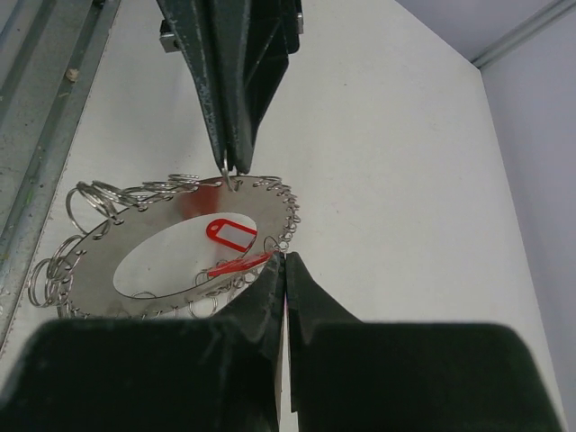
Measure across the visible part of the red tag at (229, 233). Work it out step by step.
Actual size: about 2.2 cm
Edge pixels: (225, 245), (234, 222)
Size in the image = sqrt((234 - 225)^2 + (245 - 222)^2) = 25 px
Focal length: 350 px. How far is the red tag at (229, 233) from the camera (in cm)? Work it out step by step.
Depth = focal length * actual size / size in the image = 350 * 2.2 / 25 = 30.8 cm
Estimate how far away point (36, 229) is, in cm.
22.6
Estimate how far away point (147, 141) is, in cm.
28.6
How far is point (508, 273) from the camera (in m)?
0.557
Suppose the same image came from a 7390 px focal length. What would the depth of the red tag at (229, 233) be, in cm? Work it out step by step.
Depth = focal length * actual size / size in the image = 7390 * 2.2 / 25 = 650.3 cm
